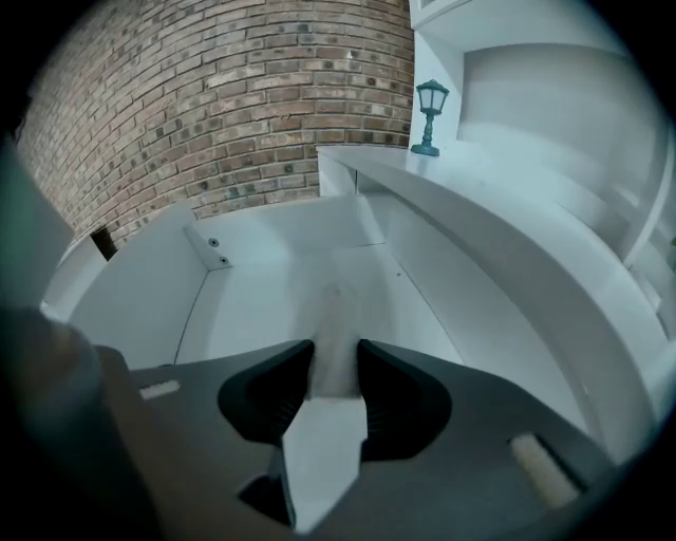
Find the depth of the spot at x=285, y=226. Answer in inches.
7.8 in
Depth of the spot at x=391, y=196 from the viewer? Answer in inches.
7.5 in
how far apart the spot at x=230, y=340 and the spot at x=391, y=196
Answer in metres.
0.248 m
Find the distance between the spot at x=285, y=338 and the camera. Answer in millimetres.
140 mm
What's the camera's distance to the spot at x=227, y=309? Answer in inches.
6.4 in
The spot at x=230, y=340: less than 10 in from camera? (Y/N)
Y
